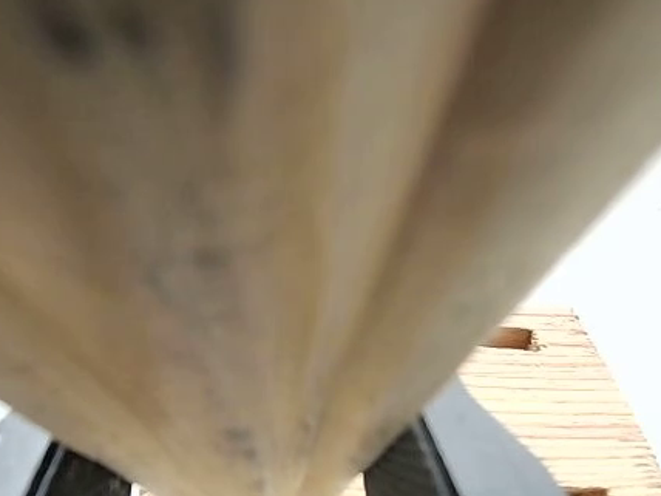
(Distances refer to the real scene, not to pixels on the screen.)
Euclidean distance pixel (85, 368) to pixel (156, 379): 0.8 centimeters
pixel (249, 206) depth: 3.8 centimeters
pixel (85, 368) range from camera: 4.8 centimeters
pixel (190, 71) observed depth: 3.2 centimeters
